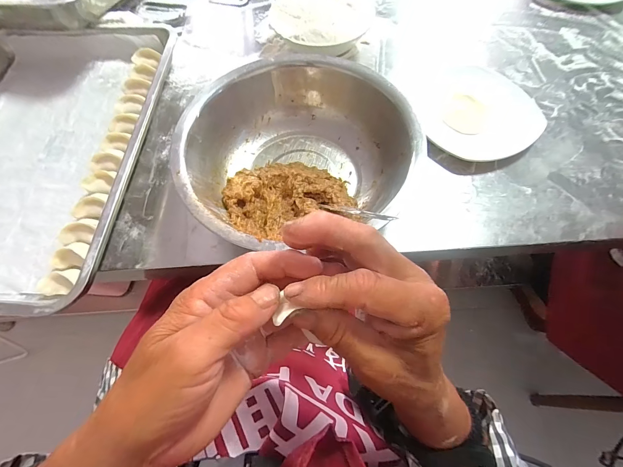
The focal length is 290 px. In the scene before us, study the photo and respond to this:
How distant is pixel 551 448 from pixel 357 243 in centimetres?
99.9

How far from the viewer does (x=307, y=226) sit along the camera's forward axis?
0.490 ft

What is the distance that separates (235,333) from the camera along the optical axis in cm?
14.2

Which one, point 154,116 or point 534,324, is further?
point 534,324

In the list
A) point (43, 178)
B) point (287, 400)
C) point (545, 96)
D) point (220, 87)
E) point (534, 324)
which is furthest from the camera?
point (534, 324)

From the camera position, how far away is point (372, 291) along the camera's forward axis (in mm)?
142

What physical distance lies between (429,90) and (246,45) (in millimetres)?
352

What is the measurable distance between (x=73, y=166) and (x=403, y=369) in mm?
513

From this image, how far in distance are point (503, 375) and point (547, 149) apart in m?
0.76

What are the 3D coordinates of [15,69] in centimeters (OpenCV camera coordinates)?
(-52.4, -29.0, 52.1)

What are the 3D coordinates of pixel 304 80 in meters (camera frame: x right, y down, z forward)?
(-0.009, -0.216, 0.412)

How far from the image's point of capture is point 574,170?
1.333ft

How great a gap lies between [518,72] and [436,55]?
137mm

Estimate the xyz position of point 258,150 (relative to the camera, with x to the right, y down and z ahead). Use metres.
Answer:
(-0.078, -0.123, 0.432)

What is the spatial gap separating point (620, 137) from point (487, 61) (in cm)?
22.7

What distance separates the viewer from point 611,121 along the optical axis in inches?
17.32

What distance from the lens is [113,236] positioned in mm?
384

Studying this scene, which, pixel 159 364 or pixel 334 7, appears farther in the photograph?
pixel 334 7

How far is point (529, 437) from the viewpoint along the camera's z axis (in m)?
0.82

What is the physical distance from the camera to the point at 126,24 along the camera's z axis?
1.635 ft

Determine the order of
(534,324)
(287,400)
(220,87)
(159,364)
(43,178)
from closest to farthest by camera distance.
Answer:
1. (159,364)
2. (287,400)
3. (220,87)
4. (43,178)
5. (534,324)

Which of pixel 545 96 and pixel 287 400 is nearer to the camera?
pixel 287 400

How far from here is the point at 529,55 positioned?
50.4cm
